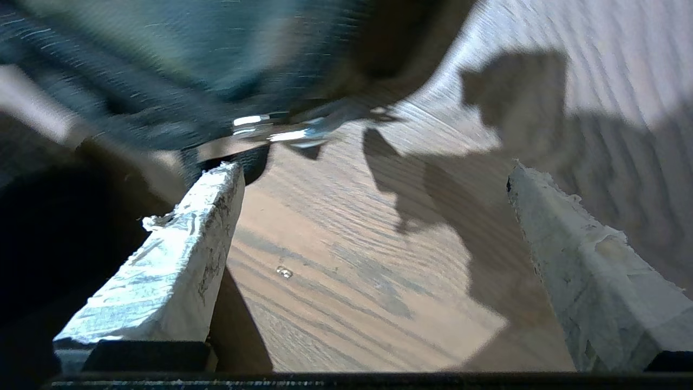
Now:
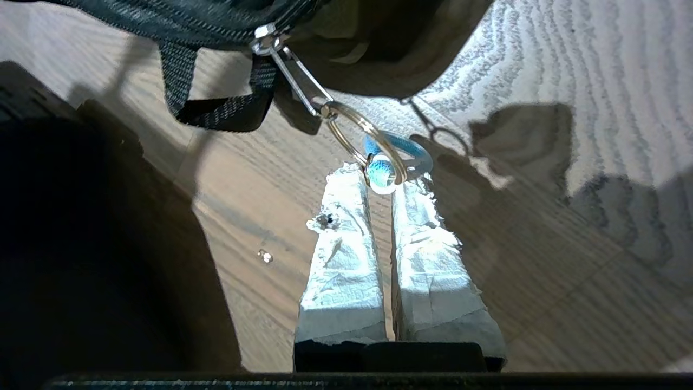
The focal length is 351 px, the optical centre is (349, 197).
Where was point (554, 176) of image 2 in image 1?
[562, 173]
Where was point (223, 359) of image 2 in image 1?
[256, 368]
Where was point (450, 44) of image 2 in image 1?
[446, 52]
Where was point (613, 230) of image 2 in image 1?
[623, 218]
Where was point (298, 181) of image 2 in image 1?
[308, 199]
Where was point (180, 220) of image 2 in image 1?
hidden
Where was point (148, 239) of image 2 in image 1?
hidden
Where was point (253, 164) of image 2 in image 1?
[261, 187]
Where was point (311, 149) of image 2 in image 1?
[317, 168]
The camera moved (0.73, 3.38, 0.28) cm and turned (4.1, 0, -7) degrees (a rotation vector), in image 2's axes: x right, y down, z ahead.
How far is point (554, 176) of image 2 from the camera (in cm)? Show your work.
In image 1: (562, 173)
Lens distortion: small
Without the rotation = (562, 173) rotated by (-4.1, 0, 7) degrees = (562, 224)
Disparity in y = 224 − 176 = 48 px
Pixels from centre = 224 − 197 = 27 px
Depth = (focal length × move down − pixels from centre × move ahead) ÷ disparity = (351 × 3.38 − 27 × 0.28) ÷ 48 = (1186.38 − 7.56) ÷ 48 = 1178.82 ÷ 48 = 24.6 cm
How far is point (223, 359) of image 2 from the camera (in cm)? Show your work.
In image 1: (256, 368)
Lens distortion: small
Without the rotation = (256, 368) rotated by (-4.1, 0, 7) degrees = (230, 387)
Disparity in y = 387 − 359 = 28 px
Pixels from centre = 387 − 197 = 190 px
Depth = (focal length × move down − pixels from centre × move ahead) ÷ disparity = (351 × 3.38 − 190 × 0.28) ÷ 28 = (1186.38 − 53.2) ÷ 28 = 1133.18 ÷ 28 = 40.5 cm
